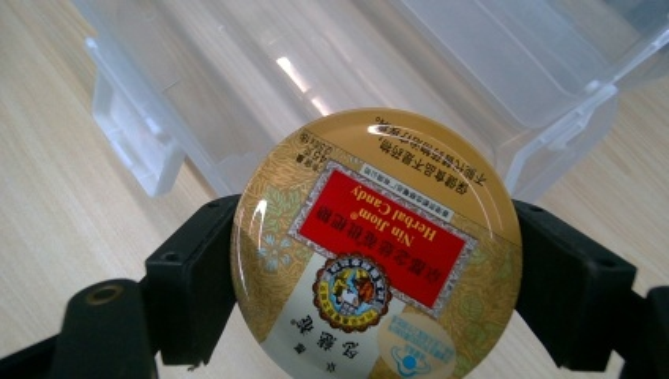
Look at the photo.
**What's the range from the camera to the round candy tin at pixel column 376, row 243? Use millimetres. Number only.**
78

**How distant is the point at column 336, row 341 from the point at column 504, row 168? Use millimetres. Number only.**
238

